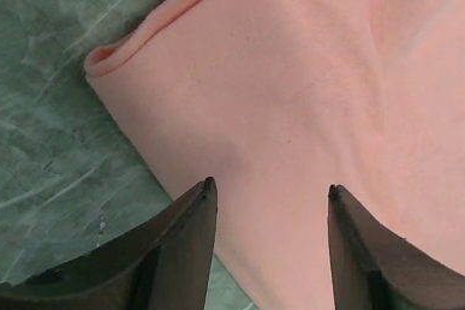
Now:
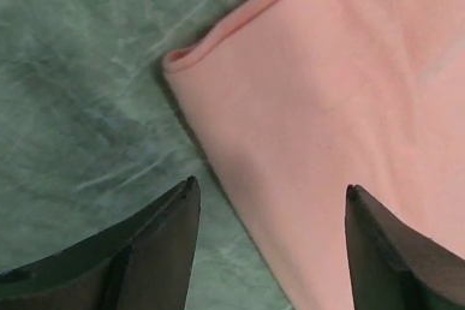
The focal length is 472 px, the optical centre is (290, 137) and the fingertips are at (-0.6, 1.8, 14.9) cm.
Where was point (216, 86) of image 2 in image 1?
[152, 86]
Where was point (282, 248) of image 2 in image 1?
[241, 249]
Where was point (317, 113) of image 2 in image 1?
[274, 106]
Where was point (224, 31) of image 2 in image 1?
[159, 22]
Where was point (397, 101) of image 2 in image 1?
[362, 88]
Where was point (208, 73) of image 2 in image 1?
[143, 71]
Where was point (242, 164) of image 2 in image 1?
[190, 166]
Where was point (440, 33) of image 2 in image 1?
[410, 11]
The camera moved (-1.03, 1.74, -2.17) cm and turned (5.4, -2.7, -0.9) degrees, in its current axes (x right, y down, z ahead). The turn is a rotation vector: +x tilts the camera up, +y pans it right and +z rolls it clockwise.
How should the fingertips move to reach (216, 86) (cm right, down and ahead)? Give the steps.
Same point in image 1: (152, 86)
Lens distortion: small
With the camera's turn undone = (152, 86) rotated by (-5.4, 2.7, 0.9) degrees = (177, 129)
Disparity in y = 129 - 86 = 43 px
Pixels from centre = 129 - 137 = -8 px
Depth = (focal length * move down - pixels from centre * move ahead) / disparity = (472 * 1.74 - (-8) * (-2.17)) / 43 = (821.28 - 17.36) / 43 = 803.92 / 43 = 18.7 cm
Right of the camera = (x - centre x) * depth / focal length = (216 - 290) * 18.7 / 472 = -2.9 cm
Down from the camera = (y - centre y) * depth / focal length = (86 - 137) * 18.7 / 472 = -2.0 cm
From the fingertips = (right, down, depth) - fingertips = (-2.9, -2.0, 18.7) - (-0.6, 1.8, 14.9) = (-2.3, -3.8, 3.8) cm
Would closing now pinch that exact spot? no
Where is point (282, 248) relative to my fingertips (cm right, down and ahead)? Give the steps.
Same point in image 1: (241, 249)
Lens distortion: small
With the camera's turn undone = (241, 249) rotated by (-5.4, 2.7, 0.9) degrees = (260, 296)
Disparity in y = 296 - 248 = 48 px
Pixels from centre = 296 - 137 = 159 px
Depth = (focal length * move down - pixels from centre * move ahead) / disparity = (472 * 1.74 - 159 * (-2.17)) / 48 = (821.28 - (-345.03)) / 48 = 1166.31 / 48 = 24.3 cm
Right of the camera = (x - centre x) * depth / focal length = (282 - 290) * 24.3 / 472 = -0.4 cm
Down from the camera = (y - centre y) * depth / focal length = (248 - 137) * 24.3 / 472 = 5.7 cm
From the fingertips = (right, down, depth) - fingertips = (-0.4, 5.7, 24.3) - (-0.6, 1.8, 14.9) = (0.2, 3.9, 9.4) cm
Would closing now pinch that exact spot? no
